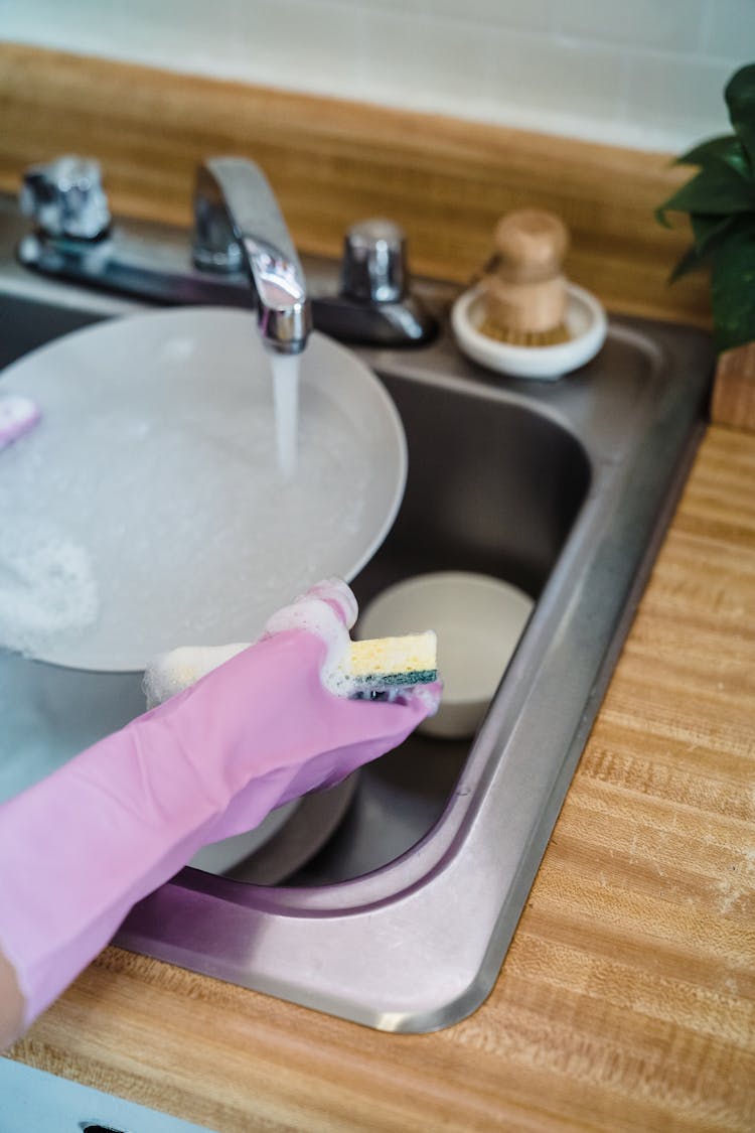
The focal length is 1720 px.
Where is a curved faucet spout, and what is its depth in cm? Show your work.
Position in the image: (253, 246)
Opposite edges: (211, 157), (300, 350)
Size in the image = sqrt((300 - 211)^2 + (350 - 157)^2) = 213 px
Physical size: about 13.1 cm
Depth = focal length * physical size / size in the image = 1720 * 13.1 / 213 = 105.8 cm
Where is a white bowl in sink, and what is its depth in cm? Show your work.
Position in the image: (461, 636)
Opposite edges: (429, 576), (485, 709)
Size in the image = sqrt((485 - 429)^2 + (709 - 576)^2) = 144 px
Physical size: about 10.3 cm
Depth = focal length * physical size / size in the image = 1720 * 10.3 / 144 = 123.0 cm
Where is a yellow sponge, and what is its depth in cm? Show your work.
Position in the image: (390, 663)
Opposite edges: (339, 674), (436, 653)
Size in the image = sqrt((436 - 339)^2 + (674 - 653)^2) = 99 px
Physical size: about 5.1 cm
Depth = focal length * physical size / size in the image = 1720 * 5.1 / 99 = 88.6 cm
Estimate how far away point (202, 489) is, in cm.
113.1
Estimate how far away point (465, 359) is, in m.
1.195
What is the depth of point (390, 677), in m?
0.896
